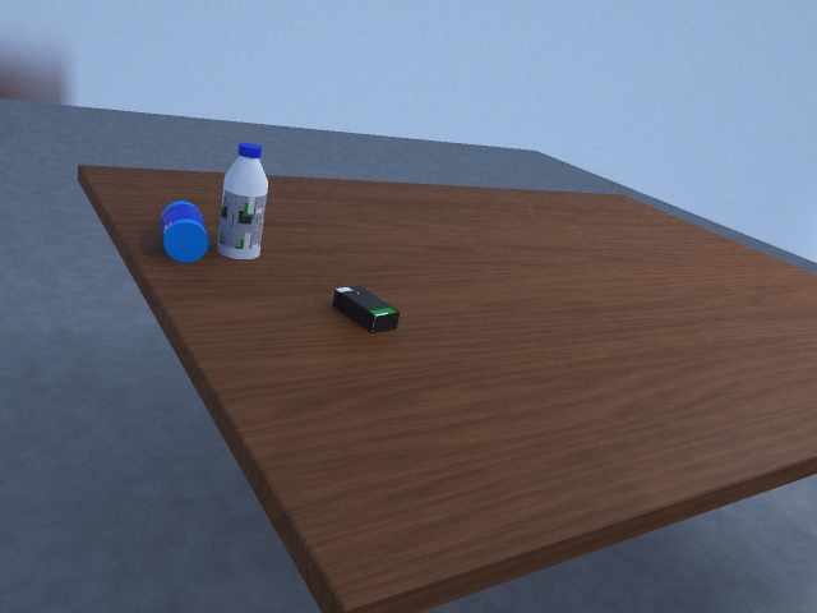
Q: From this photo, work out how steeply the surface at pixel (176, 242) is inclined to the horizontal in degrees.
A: approximately 90 degrees
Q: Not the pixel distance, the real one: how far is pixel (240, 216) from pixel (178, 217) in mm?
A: approximately 80mm
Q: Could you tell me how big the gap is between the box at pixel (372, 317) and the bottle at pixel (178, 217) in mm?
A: approximately 186mm
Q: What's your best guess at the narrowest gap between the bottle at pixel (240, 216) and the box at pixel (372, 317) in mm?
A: approximately 167mm
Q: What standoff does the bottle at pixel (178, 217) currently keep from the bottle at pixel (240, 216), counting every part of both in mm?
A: approximately 19mm
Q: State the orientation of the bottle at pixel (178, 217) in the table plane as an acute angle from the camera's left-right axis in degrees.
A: approximately 70 degrees
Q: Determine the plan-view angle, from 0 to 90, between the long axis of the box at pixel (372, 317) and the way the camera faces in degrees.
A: approximately 47 degrees
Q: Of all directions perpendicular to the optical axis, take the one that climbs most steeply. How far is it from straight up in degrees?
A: approximately 22 degrees
